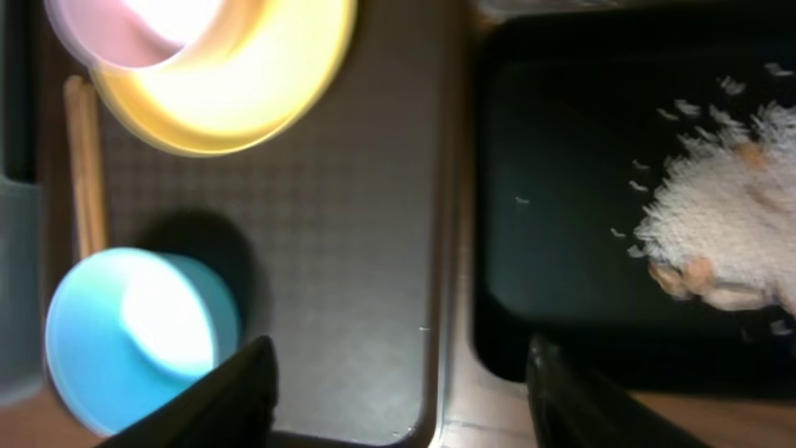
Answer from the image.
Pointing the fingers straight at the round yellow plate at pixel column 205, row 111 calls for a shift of 129 millimeters to the left and 26 millimeters up.
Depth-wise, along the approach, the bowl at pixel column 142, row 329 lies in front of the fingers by 162 millimeters.
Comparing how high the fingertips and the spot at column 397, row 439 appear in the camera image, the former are higher.
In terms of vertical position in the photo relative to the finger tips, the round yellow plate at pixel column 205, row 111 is further up.
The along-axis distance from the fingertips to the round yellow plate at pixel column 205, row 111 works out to 207 millimeters.
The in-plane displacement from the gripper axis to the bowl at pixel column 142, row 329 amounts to 186 millimeters to the left and 122 millimeters down.
